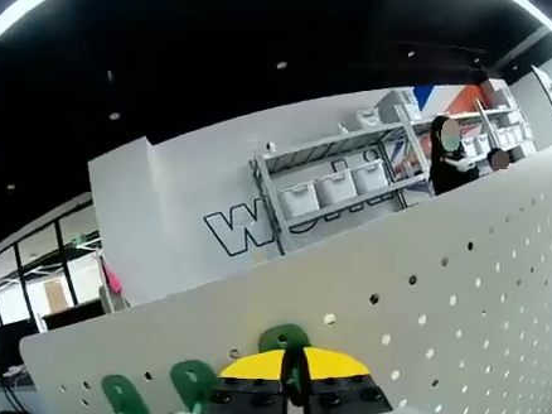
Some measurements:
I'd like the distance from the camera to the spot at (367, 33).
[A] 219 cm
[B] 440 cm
A
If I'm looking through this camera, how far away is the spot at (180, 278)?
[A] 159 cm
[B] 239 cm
B
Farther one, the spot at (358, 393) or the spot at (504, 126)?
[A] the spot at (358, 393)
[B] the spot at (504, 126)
B
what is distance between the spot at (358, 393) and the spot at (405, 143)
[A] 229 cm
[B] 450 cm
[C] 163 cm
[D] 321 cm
D
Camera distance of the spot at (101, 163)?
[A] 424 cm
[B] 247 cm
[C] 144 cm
B
